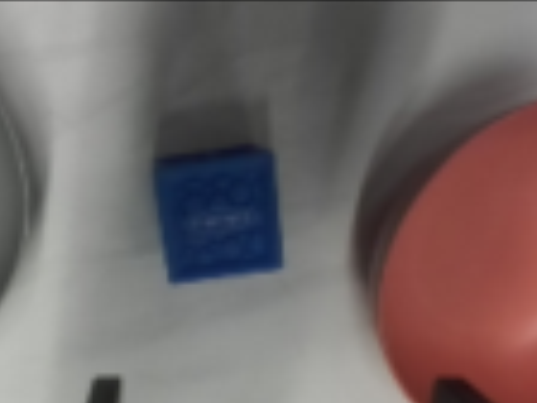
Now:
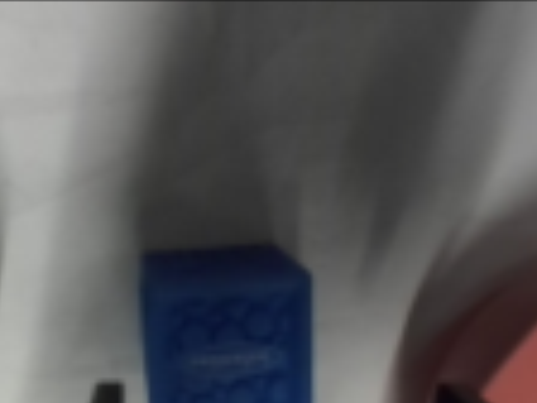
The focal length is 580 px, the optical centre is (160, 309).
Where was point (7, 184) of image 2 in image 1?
[51, 112]
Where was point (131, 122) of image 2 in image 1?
[139, 58]
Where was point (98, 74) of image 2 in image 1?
[112, 23]
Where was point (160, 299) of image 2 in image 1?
[168, 179]
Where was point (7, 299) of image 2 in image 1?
[55, 201]
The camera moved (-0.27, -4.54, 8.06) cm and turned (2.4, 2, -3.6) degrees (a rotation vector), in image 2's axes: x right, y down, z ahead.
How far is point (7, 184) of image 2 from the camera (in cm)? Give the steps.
Same point in image 1: (51, 112)
Lens distortion: small
Corrected for the turn = (51, 112) rotated by (-2.4, -2, 3.6) degrees = (43, 130)
Shift in y = 130 - 184 = -54 px
Pixels from centre = 130 - 309 = -179 px
Depth = (focal length * move down - pixels from centre * move ahead) / shift = (580 * (-4.54) - (-179) * 8.06) / (-54) = (-2633.2 - (-1442.74)) / (-54) = -1190.46 / (-54) = 22.0 cm
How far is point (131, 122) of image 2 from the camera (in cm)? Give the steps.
Same point in image 1: (139, 58)
Lens distortion: small
Corrected for the turn = (139, 58) rotated by (-2.4, -2, 3.6) degrees = (134, 85)
Shift in y = 85 - 122 = -37 px
Pixels from centre = 85 - 309 = -224 px
Depth = (focal length * move down - pixels from centre * move ahead) / shift = (580 * (-4.54) - (-224) * 8.06) / (-37) = (-2633.2 - (-1805.44)) / (-37) = -827.76 / (-37) = 22.4 cm
